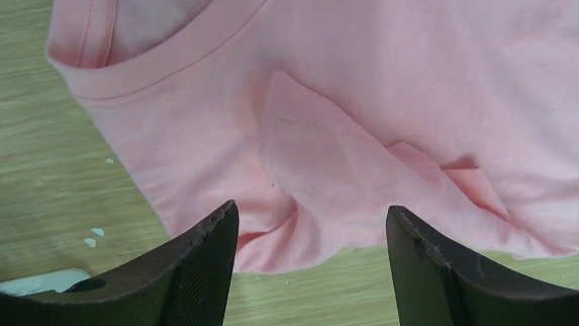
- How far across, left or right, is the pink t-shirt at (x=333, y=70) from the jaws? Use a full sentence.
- The lateral move that lines the hand up with the pink t-shirt at (x=333, y=70) is 0.9 cm right.
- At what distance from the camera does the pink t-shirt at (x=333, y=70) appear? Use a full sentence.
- The z-distance from the camera to the pink t-shirt at (x=333, y=70) is 18.9 cm.
